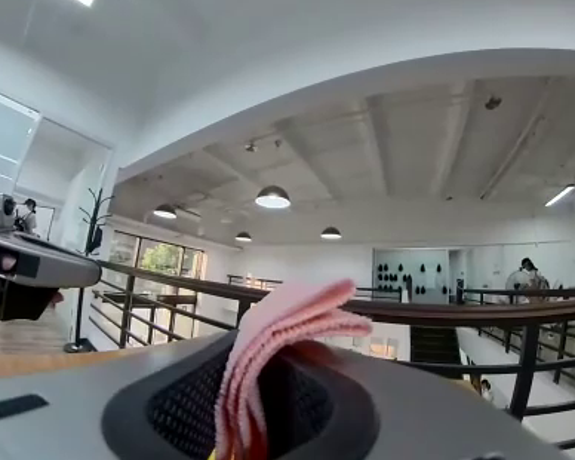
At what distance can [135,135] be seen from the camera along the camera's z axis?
2134mm

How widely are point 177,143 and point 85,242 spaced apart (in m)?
1.384

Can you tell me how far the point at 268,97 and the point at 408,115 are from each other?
2.750 meters

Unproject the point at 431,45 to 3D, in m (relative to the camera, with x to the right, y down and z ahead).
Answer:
(0.761, -0.900, 0.852)

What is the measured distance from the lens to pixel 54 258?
12.6 cm

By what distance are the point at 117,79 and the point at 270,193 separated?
2.423 m

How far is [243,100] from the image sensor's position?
134.6cm

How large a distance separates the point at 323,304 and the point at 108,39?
10.142ft

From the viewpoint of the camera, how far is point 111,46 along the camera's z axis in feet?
5.079

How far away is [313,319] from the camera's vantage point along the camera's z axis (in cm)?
8.2

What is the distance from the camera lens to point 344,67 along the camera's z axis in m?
1.047

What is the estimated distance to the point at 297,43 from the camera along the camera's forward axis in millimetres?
1269

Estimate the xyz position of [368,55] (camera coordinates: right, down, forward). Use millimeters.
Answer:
(458, -909, 999)

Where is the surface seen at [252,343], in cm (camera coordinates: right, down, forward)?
(-1.1, 4.0, 7.4)

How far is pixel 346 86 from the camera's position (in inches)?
43.48

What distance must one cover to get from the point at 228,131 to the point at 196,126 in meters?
0.279

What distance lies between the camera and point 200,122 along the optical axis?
60.13 inches
